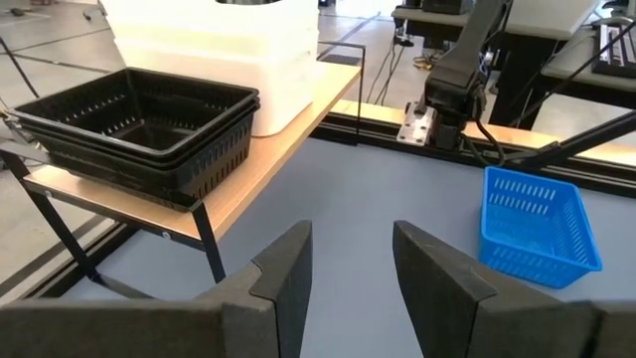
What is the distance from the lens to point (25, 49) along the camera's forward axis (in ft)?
12.67

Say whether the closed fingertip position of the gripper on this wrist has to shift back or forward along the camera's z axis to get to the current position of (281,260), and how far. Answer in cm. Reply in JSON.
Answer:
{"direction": "back", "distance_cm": 3.3}

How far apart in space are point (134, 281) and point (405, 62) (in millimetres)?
3575

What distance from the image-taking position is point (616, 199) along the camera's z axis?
1.624ft

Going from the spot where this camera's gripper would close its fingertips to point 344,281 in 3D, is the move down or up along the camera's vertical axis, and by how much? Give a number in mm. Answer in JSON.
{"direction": "down", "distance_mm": 97}

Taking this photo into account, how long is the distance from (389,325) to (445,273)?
0.982 feet

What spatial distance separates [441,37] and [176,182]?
0.97 metres

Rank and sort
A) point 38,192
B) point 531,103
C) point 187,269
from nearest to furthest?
1. point 38,192
2. point 187,269
3. point 531,103

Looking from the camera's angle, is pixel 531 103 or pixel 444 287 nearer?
pixel 444 287

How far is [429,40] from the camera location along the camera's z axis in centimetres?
97.3

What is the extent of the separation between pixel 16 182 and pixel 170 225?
95.63 inches

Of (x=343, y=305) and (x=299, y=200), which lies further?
(x=299, y=200)

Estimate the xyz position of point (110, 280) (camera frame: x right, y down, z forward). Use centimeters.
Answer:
(-24.5, 11.5, 37.2)

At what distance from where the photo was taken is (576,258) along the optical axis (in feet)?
1.20

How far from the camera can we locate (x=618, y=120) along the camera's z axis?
0.46m

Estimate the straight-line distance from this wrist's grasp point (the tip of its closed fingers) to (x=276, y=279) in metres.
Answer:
0.05

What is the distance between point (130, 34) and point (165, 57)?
0.04 m

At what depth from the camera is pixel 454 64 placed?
49.6 centimetres

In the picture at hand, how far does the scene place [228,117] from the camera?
0.771ft

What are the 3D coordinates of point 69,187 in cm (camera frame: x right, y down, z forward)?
(-21.2, 0.4, 26.8)

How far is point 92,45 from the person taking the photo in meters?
4.14

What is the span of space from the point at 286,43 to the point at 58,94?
0.19 metres

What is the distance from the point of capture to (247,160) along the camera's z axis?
0.30m

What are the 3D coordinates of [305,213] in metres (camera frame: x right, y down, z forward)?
(-0.022, 0.045, 0.469)

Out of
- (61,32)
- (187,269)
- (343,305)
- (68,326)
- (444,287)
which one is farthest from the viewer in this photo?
(61,32)

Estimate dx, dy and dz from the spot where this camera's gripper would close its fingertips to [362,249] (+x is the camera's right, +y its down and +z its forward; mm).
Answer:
(43, 67, 307)

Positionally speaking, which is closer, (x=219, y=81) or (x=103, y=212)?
(x=103, y=212)
